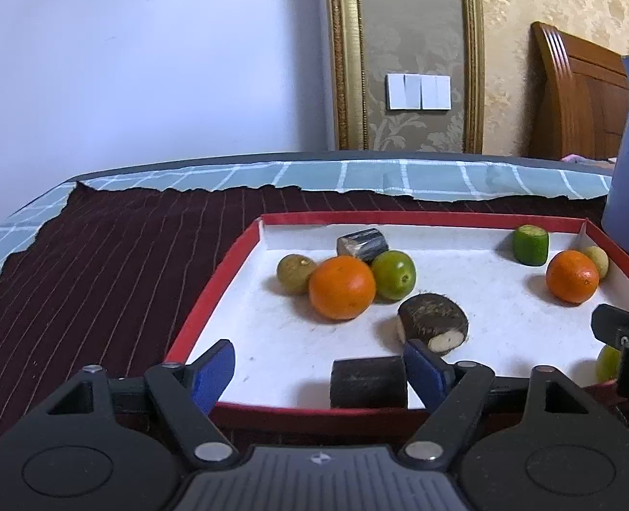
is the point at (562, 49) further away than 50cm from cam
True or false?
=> true
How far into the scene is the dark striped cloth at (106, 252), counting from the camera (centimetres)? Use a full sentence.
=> The dark striped cloth at (106, 252) is at a depth of 34.7cm.
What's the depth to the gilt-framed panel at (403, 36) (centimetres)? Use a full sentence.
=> The gilt-framed panel at (403, 36) appears at a camera distance of 73.2cm.
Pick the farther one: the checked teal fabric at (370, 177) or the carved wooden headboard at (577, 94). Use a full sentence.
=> Checking the checked teal fabric at (370, 177) against the carved wooden headboard at (577, 94), the farther from the camera turns out to be the carved wooden headboard.
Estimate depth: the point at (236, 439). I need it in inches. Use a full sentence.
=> In camera coordinates, the point at (236, 439) has a depth of 6.3in.
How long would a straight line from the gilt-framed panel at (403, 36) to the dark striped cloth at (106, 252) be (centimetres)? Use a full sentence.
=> Measured in 3D, the distance from the gilt-framed panel at (403, 36) to the dark striped cloth at (106, 252) is 78.4cm.
